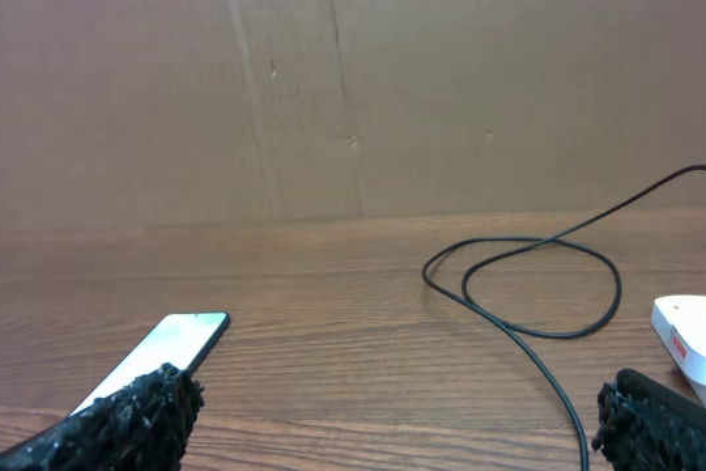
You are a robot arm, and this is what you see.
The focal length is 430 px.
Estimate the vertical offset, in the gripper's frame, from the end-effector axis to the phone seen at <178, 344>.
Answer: Down 19.3 cm.
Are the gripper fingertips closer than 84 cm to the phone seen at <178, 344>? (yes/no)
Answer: Yes.
